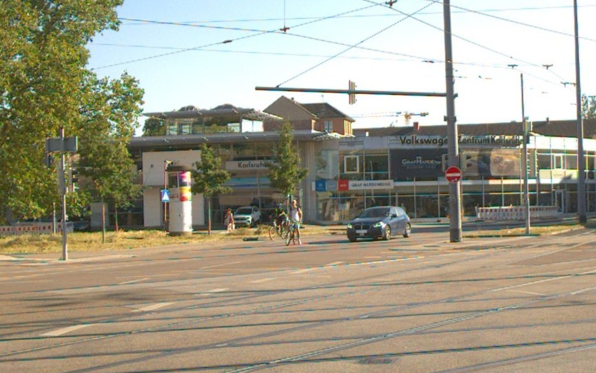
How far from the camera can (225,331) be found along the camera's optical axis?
12.7 metres

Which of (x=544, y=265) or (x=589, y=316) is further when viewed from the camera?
(x=544, y=265)

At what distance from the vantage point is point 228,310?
15495 mm

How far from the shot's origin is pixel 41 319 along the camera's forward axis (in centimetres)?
1526

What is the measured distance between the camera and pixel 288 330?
1271cm

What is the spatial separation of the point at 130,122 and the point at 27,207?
8.00 metres

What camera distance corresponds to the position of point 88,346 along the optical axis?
38.6ft

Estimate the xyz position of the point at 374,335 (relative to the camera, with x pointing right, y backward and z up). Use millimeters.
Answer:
(912, -12002, -1700)

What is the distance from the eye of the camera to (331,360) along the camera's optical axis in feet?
33.3

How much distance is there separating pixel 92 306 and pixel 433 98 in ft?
76.0

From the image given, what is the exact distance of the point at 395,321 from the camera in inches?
519

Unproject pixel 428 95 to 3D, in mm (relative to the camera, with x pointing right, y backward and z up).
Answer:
(4966, -37977, 3309)

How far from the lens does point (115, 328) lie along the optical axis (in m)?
13.5

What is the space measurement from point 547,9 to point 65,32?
41.5 m

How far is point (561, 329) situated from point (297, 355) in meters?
3.37

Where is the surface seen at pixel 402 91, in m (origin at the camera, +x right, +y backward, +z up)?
(4.03, -38.42, 3.47)

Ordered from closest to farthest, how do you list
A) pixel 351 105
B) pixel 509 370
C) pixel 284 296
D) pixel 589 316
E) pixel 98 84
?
pixel 509 370 < pixel 589 316 < pixel 284 296 < pixel 351 105 < pixel 98 84

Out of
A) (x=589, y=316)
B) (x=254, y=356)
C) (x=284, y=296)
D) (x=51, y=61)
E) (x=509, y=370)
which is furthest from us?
(x=51, y=61)

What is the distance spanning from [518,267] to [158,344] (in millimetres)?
13277

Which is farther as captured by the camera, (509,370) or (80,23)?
(80,23)

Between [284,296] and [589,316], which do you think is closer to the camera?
[589,316]

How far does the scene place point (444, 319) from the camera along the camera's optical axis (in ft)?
43.0

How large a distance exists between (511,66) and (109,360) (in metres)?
24.5
